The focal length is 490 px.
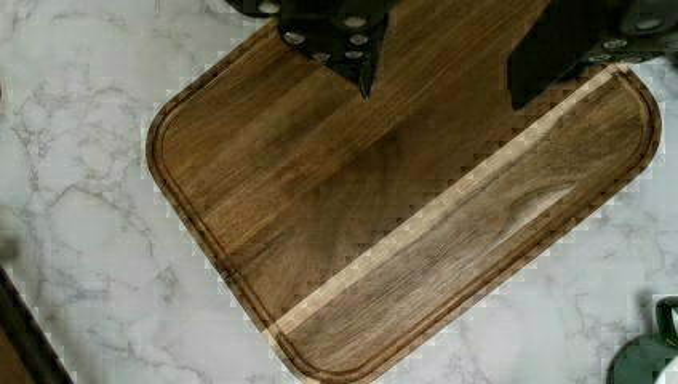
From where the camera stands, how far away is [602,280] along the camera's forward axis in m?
0.425

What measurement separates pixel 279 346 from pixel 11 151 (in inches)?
12.88

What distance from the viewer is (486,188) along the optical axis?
435mm

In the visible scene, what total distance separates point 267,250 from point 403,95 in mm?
187

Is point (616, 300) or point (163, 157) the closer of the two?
point (616, 300)

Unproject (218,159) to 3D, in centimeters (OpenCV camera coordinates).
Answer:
(-11.9, -2.6, 46.0)

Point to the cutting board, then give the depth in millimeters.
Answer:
(384, 232), 436 millimeters

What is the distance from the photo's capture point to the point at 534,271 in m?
0.431

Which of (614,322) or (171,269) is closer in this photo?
(614,322)

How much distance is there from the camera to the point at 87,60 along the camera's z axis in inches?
19.35

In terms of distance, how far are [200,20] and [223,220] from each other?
0.198 metres

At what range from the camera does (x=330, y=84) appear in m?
0.459

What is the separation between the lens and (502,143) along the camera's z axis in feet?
1.438

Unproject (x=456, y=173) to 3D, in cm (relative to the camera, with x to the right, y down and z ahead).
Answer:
(9.8, -1.2, 43.8)

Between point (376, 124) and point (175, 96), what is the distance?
0.196 meters

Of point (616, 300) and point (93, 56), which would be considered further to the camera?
point (93, 56)

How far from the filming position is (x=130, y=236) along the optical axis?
46.7 cm

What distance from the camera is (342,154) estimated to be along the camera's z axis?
1.471ft
